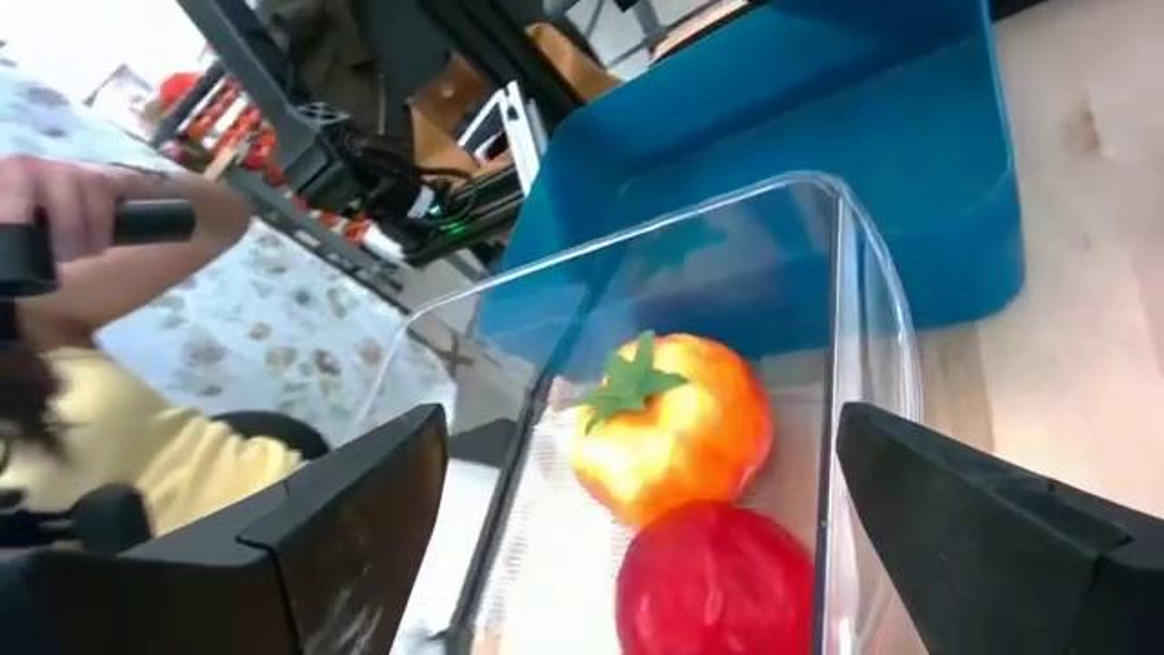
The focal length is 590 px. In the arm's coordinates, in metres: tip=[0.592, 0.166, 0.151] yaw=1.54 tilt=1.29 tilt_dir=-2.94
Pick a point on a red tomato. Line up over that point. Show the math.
Red tomato: pixel (717, 570)
Going straight down, the gripper lands at: (822, 583)
Offset right in the picture ≈ -0.025 m
Offset up in the picture ≈ 0.009 m
Picture right, in the arm's axes = (cos(yaw), sin(yaw)) = (cos(1.54), sin(1.54)) = (0.031, 1.000)
Picture up, in the arm's axes = (-sin(yaw), cos(yaw)) = (-1.000, 0.031)
Move = offset right × picture right + offset up × picture up = -0.025 × (0.031, 1.000) + 0.009 × (-1.000, 0.031) = (-0.010, -0.025) m
Target = tip + move = (0.592, 0.166) + (-0.010, -0.025) = (0.582, 0.141) m
Length of the move = √((-0.010)² + (-0.025)²) = 0.027 m
Lined up already (within 0.02 m)? 0.027 ≥ 0.02, so no
